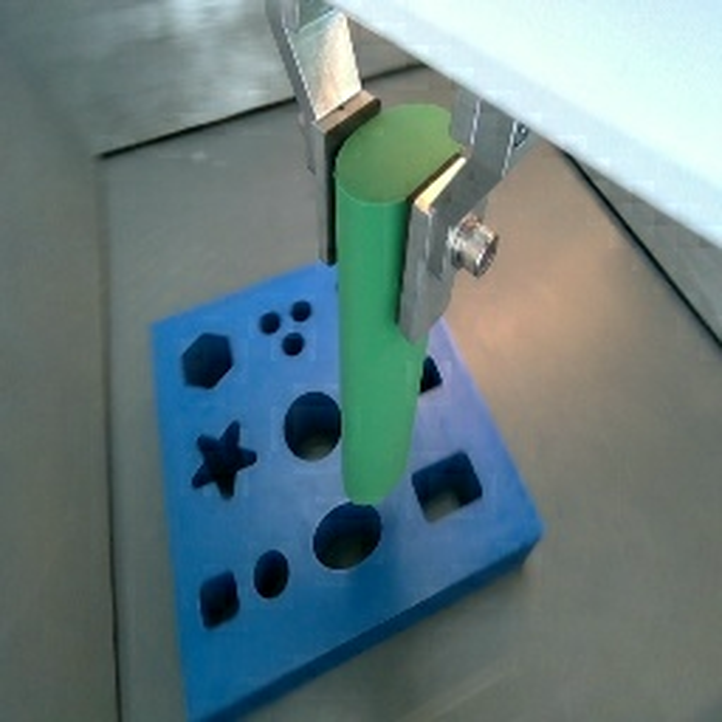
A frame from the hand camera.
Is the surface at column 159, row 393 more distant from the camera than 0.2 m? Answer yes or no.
Yes.

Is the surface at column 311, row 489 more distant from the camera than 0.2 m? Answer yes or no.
Yes.

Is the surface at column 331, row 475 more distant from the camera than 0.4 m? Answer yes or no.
No.

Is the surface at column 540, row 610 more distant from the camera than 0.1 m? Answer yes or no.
Yes.

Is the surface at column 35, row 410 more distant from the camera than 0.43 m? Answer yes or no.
No.

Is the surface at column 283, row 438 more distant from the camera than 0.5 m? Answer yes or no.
No.

